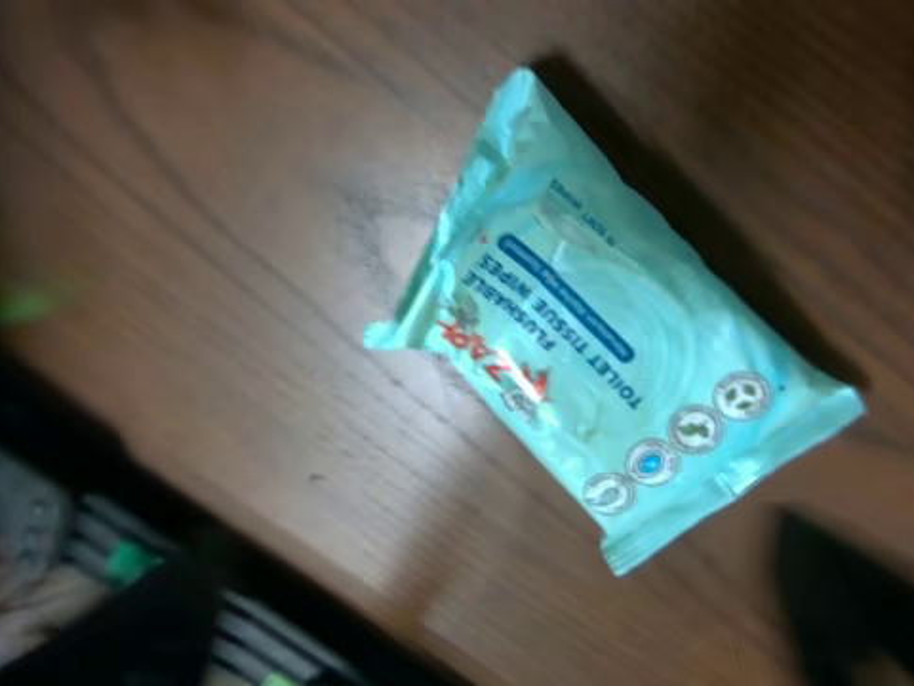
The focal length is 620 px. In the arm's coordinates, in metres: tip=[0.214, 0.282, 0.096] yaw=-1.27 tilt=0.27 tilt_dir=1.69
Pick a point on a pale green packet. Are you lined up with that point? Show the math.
Pale green packet: pixel (652, 391)
Going straight down, the gripper lands at: (560, 365)
Error right in the image ≈ 0.025 m
Error up in the image ≈ -0.007 m
Image right, in the arm's axes = (cos(yaw), sin(yaw)) = (cos(-1.27), sin(-1.27)) = (0.296, -0.955)
Image up, in the arm's axes = (-sin(yaw), cos(yaw)) = (0.955, 0.296)
Move = error right × image right + error up × image up = 0.025 × (0.296, -0.955) + (-0.007) × (0.955, 0.296) = (0.001, -0.026) m
New position = tip + move = (0.214, 0.282) + (0.001, -0.026) = (0.215, 0.256) m
Length of the move = √(0.001² + (-0.026)²) = 0.026 m
Lined up (within 0.02 m)? 0.026 ≥ 0.02, so no
